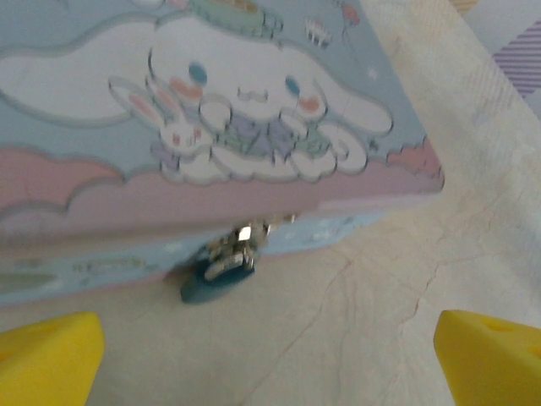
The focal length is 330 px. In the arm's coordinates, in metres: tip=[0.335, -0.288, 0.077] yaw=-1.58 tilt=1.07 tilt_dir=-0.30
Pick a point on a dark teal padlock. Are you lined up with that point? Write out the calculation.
Dark teal padlock: at (213, 280)
Spot straight below the gripper: (202, 353)
Gap right in the image ≈ -0.005 m (as if seen from straight overhead; perspective puts the point's pixel right of the landing spot)
Gap up in the image ≈ 0.023 m
Image right, in the arm's axes = (cos(yaw), sin(yaw)) = (cos(-1.58), sin(-1.58)) = (-0.009, -1.000)
Image up, in the arm's axes = (-sin(yaw), cos(yaw)) = (1.000, -0.009)
Move = gap right × image right + gap up × image up = -0.005 × (-0.009, -1.000) + 0.023 × (1.000, -0.009) = (0.023, 0.005) m
New position = tip + move = (0.335, -0.288) + (0.023, 0.005) = (0.358, -0.283) m
Length of the move = √(0.023² + 0.005²) = 0.024 m
Lined up (within 0.02 m)? 0.024 ≥ 0.02, so no
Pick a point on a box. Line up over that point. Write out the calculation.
Box: at (254, 111)
Spot straight below the gripper: (202, 353)
Gap right in the image ≈ -0.016 m (as if seen from straight overhead; perspective puts the point's pixel right of the landing spot)
Gap up in the image ≈ 0.059 m
Image right, in the arm's axes = (cos(yaw), sin(yaw)) = (cos(-1.58), sin(-1.58)) = (-0.009, -1.000)
Image up, in the arm's axes = (-sin(yaw), cos(yaw)) = (1.000, -0.009)
Move = gap right × image right + gap up × image up = -0.016 × (-0.009, -1.000) + 0.059 × (1.000, -0.009) = (0.059, 0.015) m
New position = tip + move = (0.335, -0.288) + (0.059, 0.015) = (0.394, -0.273) m
Length of the move = √(0.059² + 0.015²) = 0.061 m
Lined up to begin with (within 0.02 m)? 0.061 ≥ 0.02, so no
